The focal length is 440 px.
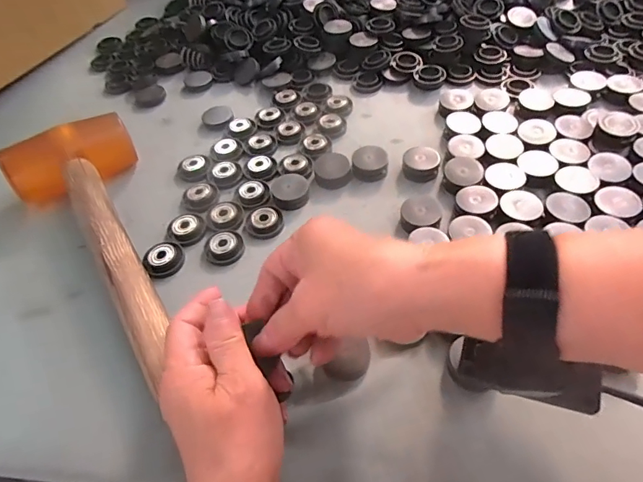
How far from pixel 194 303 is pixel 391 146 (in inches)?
9.91

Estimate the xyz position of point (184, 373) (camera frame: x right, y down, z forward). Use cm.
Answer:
(-7.2, 7.0, 23.3)

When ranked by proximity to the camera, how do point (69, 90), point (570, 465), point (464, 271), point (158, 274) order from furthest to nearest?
point (69, 90) > point (158, 274) > point (570, 465) > point (464, 271)

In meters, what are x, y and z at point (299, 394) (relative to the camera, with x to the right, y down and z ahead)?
(-0.014, 0.099, 0.284)

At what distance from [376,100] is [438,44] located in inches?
3.95

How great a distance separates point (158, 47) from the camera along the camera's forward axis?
1.849ft

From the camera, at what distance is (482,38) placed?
49.9 centimetres

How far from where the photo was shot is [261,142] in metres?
0.44

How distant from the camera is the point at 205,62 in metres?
0.54

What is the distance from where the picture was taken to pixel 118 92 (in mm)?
523

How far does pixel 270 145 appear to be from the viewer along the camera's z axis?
0.44m

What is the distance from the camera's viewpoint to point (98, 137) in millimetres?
412

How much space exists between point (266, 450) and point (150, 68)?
1.586ft

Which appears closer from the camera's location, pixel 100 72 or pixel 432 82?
pixel 432 82

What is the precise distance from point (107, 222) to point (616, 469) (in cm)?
37.6

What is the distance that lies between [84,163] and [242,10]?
29.7 cm

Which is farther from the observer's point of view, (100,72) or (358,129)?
(100,72)

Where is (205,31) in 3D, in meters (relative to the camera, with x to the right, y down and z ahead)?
(-0.142, -0.257, 0.541)

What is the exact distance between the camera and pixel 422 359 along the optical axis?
290 mm

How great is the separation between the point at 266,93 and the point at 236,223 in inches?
7.49

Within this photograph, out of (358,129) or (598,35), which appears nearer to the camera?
(358,129)

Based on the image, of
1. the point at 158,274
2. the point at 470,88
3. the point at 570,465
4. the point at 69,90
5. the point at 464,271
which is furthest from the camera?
the point at 69,90

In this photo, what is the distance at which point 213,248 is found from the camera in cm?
36.1
